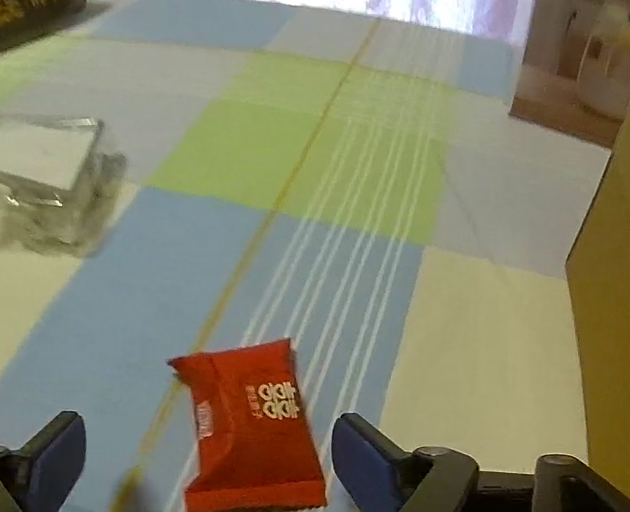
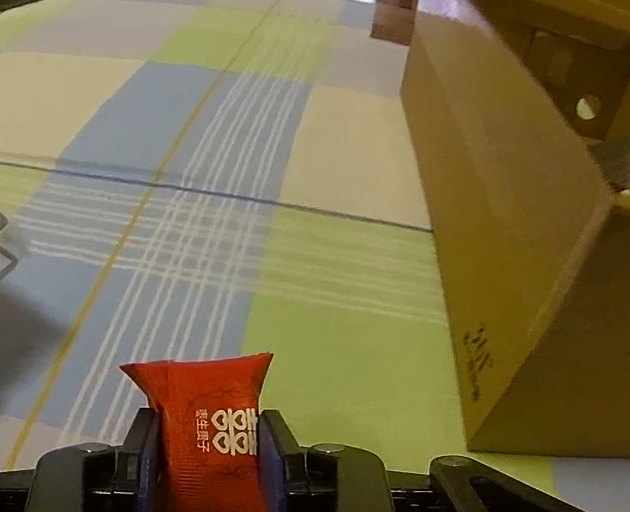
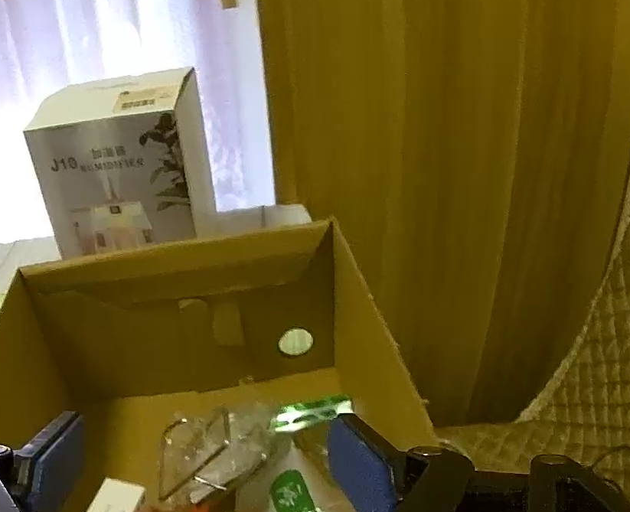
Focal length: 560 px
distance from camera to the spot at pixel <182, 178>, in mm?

457

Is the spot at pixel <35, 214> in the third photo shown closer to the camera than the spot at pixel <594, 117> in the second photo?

nope

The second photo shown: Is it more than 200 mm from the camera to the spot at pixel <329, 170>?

yep

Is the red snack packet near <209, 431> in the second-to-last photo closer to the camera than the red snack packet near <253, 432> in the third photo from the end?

yep

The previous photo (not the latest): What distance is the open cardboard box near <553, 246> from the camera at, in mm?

181

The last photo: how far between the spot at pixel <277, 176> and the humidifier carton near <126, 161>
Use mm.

225

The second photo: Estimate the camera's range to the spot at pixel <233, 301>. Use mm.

273

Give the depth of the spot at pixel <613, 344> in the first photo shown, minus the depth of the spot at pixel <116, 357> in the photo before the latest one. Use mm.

-39

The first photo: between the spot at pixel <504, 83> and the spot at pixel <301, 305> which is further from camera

spot at pixel <504, 83>

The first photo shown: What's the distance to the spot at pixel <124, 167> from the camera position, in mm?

299

